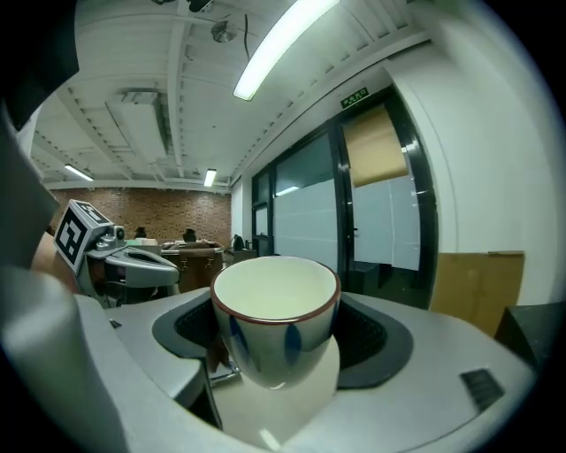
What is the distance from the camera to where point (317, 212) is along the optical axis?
6.022ft

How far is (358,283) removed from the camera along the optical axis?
132.4cm

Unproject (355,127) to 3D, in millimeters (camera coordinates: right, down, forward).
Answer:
(925, -1157, 1244)

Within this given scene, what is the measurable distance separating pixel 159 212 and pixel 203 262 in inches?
171.83

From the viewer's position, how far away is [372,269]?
3.921ft

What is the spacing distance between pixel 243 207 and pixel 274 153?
5.513 feet

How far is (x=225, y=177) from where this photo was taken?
419.9 centimetres

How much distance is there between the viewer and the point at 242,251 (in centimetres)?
248.6

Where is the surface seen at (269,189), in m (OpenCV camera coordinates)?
(-0.193, -0.785, 2.886)

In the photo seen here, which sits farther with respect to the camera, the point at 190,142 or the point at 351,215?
the point at 190,142

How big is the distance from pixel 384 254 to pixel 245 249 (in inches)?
94.56

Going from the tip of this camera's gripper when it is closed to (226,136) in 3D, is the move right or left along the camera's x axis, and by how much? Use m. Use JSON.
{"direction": "left", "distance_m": 0.989}

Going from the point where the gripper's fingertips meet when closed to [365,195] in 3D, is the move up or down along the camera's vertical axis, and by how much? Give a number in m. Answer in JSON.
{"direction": "up", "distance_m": 0.365}

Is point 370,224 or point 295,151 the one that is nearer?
point 370,224

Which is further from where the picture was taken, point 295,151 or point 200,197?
point 200,197

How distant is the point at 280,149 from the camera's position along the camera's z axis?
2372 mm

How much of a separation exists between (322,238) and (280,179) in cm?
154.4

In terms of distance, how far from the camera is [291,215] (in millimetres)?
2345

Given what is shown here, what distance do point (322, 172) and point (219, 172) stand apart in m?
3.328

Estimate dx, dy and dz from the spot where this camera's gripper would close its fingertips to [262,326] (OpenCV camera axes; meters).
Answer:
(-0.001, 0.001, -0.045)

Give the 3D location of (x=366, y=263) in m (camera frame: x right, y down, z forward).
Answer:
(0.950, 0.407, 1.253)

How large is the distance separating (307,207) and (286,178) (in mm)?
837

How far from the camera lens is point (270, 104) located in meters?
1.557

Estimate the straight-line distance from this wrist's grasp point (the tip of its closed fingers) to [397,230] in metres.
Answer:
1.420

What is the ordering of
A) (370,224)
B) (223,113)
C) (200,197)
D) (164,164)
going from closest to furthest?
(370,224), (223,113), (164,164), (200,197)

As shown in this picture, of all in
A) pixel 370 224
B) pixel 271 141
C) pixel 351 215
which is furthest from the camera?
pixel 271 141

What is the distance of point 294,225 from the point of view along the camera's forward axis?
228.0 cm
